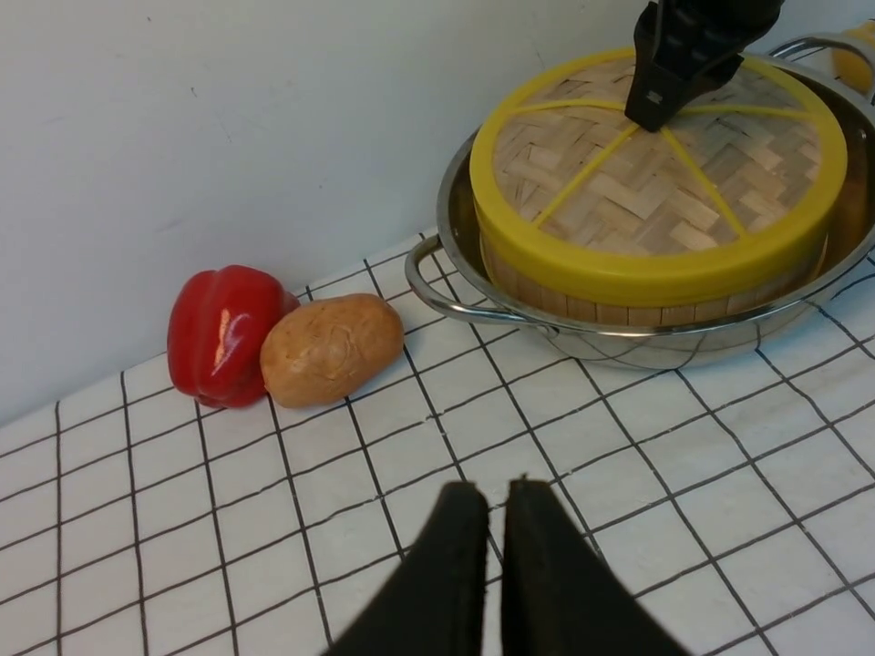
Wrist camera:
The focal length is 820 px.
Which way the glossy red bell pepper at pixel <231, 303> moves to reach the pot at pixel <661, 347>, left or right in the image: right.
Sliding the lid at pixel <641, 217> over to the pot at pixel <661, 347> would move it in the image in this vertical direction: down.
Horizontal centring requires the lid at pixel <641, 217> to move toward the left.
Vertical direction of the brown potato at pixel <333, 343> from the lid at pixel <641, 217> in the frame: down
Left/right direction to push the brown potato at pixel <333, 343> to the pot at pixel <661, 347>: right.
